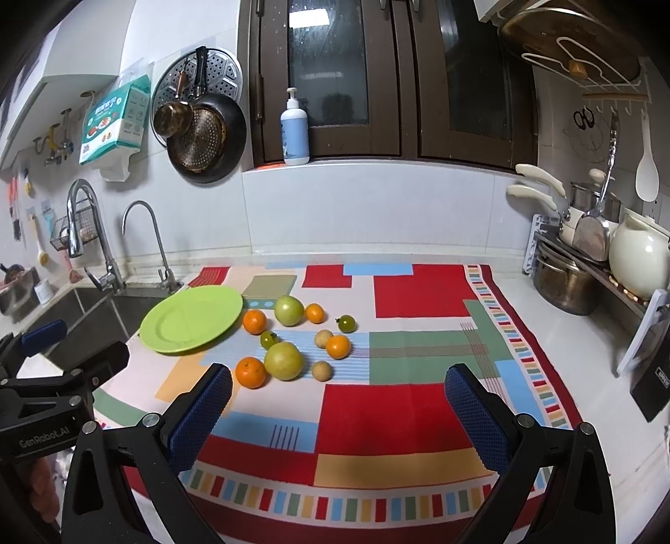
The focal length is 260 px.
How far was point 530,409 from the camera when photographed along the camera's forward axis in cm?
23.8

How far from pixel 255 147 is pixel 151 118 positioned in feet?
1.10

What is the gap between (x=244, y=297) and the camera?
0.52 metres

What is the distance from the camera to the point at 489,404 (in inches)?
2.90

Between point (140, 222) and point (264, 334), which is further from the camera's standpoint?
point (140, 222)

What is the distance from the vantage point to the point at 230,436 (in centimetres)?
24.3

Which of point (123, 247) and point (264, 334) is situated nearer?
point (264, 334)

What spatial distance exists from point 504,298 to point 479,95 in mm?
512

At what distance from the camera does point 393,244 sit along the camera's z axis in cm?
59.7

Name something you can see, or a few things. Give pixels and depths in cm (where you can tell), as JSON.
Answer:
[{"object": "kettle", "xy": [637, 260]}, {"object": "lime-green plate", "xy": [191, 318], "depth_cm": 44.8}, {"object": "green apple", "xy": [289, 310], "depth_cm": 41.1}, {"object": "big yellow-green fruit", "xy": [284, 360], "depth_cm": 30.8}]

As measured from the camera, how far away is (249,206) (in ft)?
1.89

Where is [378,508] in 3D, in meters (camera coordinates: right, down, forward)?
(0.037, 0.204, 0.171)

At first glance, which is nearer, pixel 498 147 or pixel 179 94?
pixel 179 94

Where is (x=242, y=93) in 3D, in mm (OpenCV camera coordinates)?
(-220, -445, 435)

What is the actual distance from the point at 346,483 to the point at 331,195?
53.3 cm

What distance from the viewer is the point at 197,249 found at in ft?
2.11

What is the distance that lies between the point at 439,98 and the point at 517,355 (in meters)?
0.58

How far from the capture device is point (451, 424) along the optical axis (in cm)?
24.9
